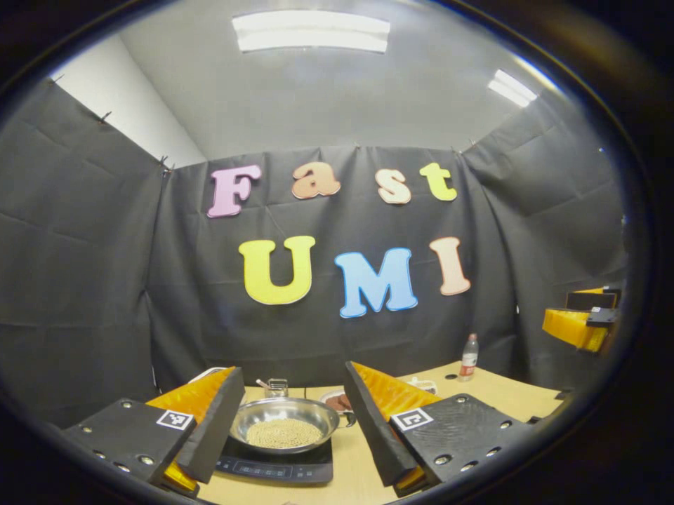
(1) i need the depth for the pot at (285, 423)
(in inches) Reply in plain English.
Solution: Along the camera's viewing axis, the pot at (285, 423) is 18.4 inches out.
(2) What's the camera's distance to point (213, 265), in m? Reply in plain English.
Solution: The camera is separated from point (213, 265) by 0.965 meters.
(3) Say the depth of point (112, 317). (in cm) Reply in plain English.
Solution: Measured from the camera, point (112, 317) is 53.7 centimeters away.
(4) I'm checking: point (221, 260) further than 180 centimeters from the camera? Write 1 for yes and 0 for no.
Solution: 0
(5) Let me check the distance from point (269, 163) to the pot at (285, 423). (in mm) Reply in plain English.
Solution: The Euclidean distance from point (269, 163) to the pot at (285, 423) measures 1430 millimeters.
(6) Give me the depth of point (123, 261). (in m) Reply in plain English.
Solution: The range from the camera to point (123, 261) is 0.678 meters.
